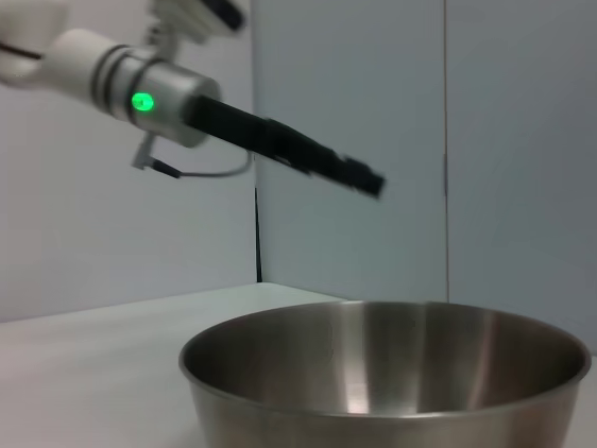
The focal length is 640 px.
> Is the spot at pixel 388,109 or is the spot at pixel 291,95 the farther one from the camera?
The spot at pixel 291,95.
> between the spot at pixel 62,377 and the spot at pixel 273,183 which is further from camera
The spot at pixel 273,183.
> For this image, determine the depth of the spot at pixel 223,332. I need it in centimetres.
40.8 cm.
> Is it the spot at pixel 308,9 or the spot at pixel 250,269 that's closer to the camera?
The spot at pixel 308,9.
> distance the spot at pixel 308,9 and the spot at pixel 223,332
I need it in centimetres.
60.4 cm.
